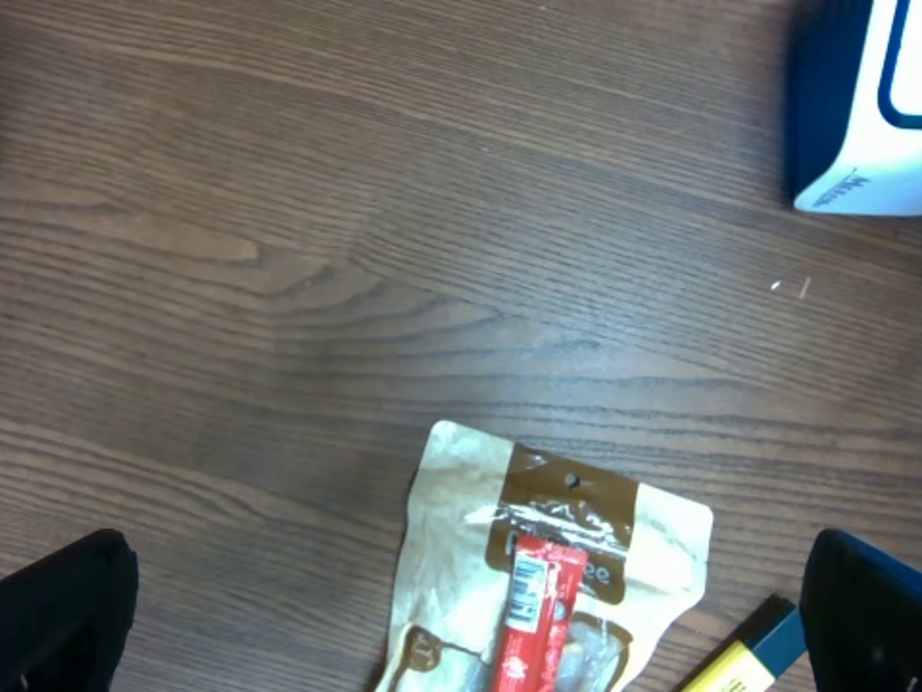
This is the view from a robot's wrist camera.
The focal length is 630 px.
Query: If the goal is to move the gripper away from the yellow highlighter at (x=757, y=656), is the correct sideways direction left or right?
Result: Left.
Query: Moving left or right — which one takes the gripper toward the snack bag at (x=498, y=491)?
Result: Right.
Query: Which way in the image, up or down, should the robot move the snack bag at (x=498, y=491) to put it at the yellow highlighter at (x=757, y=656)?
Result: Down.
